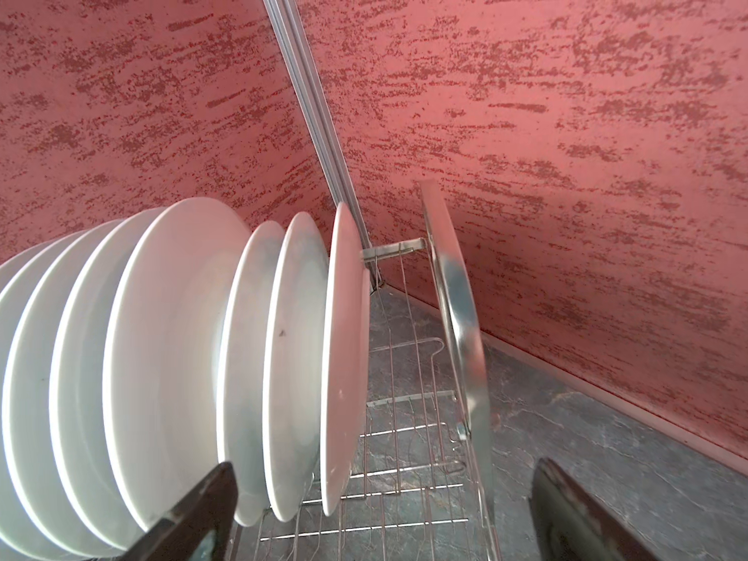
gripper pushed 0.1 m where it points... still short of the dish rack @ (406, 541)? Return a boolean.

true

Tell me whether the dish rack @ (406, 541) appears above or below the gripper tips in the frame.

In the frame, the dish rack @ (406, 541) is below the gripper tips.

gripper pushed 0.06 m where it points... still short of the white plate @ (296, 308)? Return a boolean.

true

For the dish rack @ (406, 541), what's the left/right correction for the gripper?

39 mm right.

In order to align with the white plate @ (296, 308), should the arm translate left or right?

I'm going with left.

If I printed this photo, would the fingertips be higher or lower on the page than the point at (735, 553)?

In the photo, the fingertips appear higher than the point at (735, 553).

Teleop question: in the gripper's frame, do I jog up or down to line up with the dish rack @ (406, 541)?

Move the gripper down.

